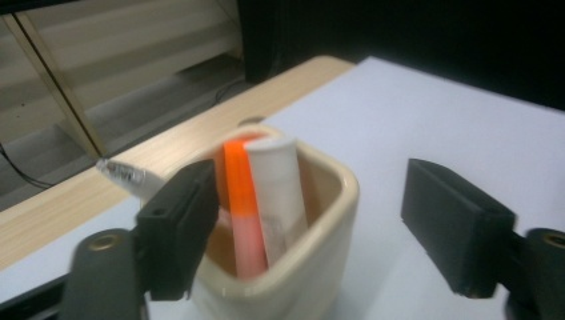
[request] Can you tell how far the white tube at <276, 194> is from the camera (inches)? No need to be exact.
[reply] 5
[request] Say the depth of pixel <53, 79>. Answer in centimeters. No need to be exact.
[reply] 110
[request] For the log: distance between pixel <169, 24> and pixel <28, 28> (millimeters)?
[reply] 564
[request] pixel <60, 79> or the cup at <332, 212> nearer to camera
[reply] cup at <332, 212>
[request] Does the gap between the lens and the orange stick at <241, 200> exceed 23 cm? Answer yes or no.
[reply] No.
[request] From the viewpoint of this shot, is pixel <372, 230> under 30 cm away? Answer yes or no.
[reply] Yes.
